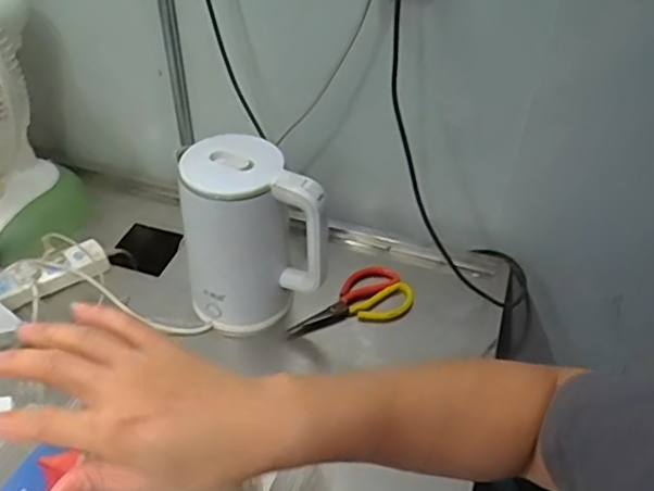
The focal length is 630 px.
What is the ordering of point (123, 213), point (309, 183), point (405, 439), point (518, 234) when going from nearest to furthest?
point (405, 439)
point (309, 183)
point (518, 234)
point (123, 213)

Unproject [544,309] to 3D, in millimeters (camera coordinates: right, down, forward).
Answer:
(360, 105, 1048)

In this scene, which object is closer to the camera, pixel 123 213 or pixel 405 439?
pixel 405 439

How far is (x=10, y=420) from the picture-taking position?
32.5cm

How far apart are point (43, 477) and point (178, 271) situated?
56.8 cm

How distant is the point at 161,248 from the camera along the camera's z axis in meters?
1.002

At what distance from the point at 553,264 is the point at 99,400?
796mm

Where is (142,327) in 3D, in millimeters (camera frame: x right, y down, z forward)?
(-105, 47, 360)

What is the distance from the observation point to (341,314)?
869mm

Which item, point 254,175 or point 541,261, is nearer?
point 254,175

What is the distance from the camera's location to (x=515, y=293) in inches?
37.50

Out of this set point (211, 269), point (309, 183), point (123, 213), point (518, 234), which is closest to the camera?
point (309, 183)

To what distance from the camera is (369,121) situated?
883mm

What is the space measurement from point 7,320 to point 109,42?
42.7cm

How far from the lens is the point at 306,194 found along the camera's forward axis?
28.10 inches

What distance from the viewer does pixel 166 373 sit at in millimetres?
338

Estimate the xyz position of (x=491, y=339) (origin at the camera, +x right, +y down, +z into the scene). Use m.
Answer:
(0.221, 0.126, 0.851)

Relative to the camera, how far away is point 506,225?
926mm

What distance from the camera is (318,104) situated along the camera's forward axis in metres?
0.910

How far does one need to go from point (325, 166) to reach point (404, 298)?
24.8 centimetres

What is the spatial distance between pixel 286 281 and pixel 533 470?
46.8 centimetres

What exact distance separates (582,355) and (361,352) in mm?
451
